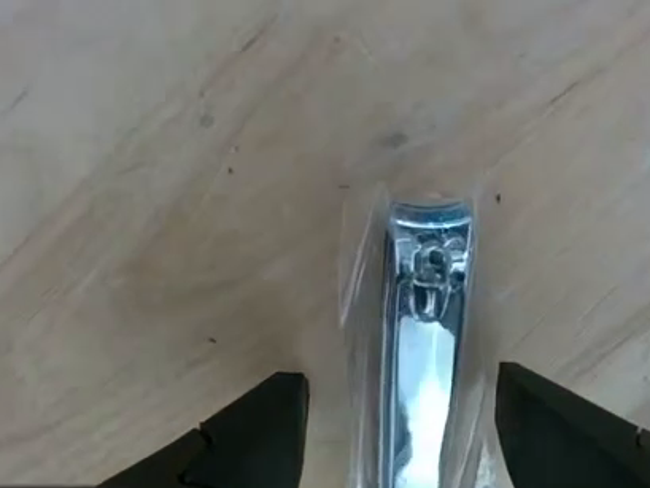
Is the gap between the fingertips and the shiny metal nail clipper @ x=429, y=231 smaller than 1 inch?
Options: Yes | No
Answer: No
